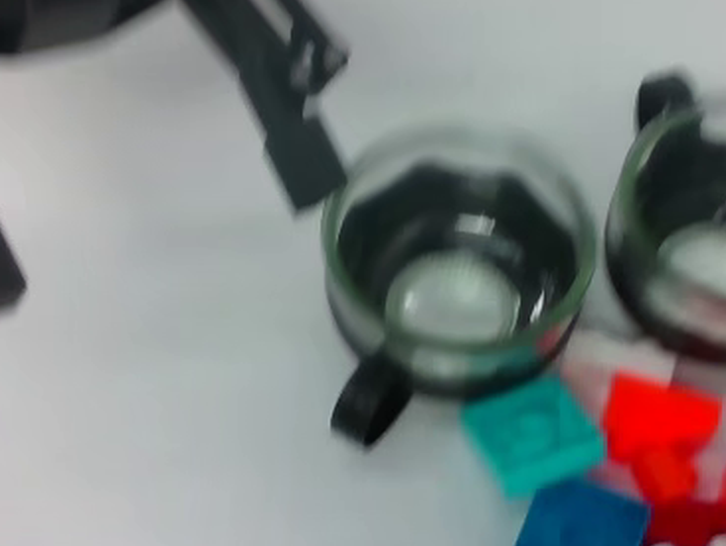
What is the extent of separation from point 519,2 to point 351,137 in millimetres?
83

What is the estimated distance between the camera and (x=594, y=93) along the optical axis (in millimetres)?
408

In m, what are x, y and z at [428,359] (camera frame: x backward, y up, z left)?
(-0.319, -0.023, -0.017)

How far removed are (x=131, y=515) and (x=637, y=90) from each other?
0.20 m

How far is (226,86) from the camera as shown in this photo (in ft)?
1.35

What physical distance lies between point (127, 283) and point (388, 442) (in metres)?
0.10

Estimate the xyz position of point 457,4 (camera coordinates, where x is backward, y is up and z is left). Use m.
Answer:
(-0.429, 0.095, -0.034)

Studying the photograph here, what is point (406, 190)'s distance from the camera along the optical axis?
1.170 ft

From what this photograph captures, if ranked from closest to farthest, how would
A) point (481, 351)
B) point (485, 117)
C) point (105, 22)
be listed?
point (105, 22) → point (481, 351) → point (485, 117)

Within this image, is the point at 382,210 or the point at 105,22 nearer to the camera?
the point at 105,22

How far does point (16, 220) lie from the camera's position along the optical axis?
1.269 feet

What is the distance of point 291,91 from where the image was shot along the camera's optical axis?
281mm

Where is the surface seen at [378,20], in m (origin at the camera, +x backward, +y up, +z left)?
(-0.426, 0.088, -0.006)

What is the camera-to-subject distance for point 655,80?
1.196 feet

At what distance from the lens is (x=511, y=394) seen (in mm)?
341

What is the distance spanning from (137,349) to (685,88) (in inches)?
7.16

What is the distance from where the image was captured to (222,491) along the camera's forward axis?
340 mm

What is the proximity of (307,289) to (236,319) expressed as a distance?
0.077 feet

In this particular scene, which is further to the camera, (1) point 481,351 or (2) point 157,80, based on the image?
(2) point 157,80

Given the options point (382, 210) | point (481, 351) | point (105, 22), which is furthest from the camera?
point (382, 210)

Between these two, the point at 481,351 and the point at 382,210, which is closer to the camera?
the point at 481,351

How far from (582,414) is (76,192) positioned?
17.6cm

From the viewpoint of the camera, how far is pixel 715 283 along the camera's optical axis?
37.0cm
